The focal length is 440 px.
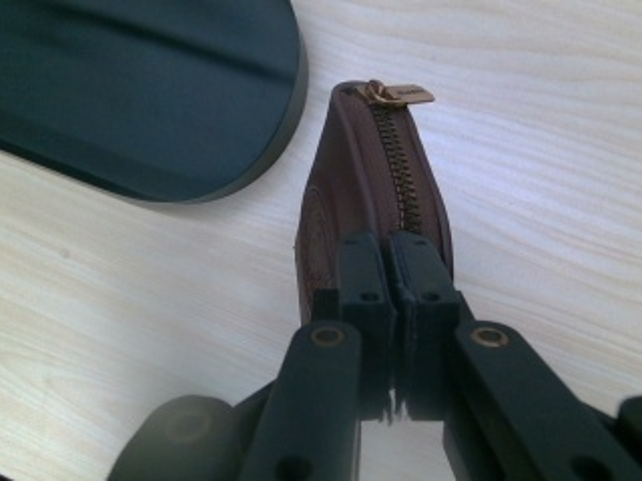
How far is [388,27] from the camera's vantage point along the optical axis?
0.24 metres

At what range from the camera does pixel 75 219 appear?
0.904 ft

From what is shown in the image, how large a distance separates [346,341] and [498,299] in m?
0.20

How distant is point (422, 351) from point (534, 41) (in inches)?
8.87

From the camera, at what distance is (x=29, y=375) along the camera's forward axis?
0.28 m

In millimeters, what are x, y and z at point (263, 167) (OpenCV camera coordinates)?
(-32, -41, 247)

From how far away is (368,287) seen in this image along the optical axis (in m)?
0.08

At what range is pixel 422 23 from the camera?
24.2cm

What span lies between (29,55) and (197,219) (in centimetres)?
14.8

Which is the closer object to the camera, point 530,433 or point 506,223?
point 530,433

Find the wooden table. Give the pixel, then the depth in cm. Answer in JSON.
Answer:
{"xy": [570, 201], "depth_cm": 23.4}

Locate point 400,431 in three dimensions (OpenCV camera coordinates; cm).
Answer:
(4.7, 11.2, 25.2)

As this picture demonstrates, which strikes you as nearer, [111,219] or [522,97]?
[522,97]

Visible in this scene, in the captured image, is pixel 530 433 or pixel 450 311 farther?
pixel 450 311

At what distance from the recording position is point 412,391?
0.08 m

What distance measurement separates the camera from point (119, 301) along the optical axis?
273mm

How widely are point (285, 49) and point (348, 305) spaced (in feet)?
0.69

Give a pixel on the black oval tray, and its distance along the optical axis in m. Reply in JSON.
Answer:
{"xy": [119, 91], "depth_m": 0.267}

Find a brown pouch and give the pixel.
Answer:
(360, 181)

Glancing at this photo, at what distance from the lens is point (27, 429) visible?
28.5 cm
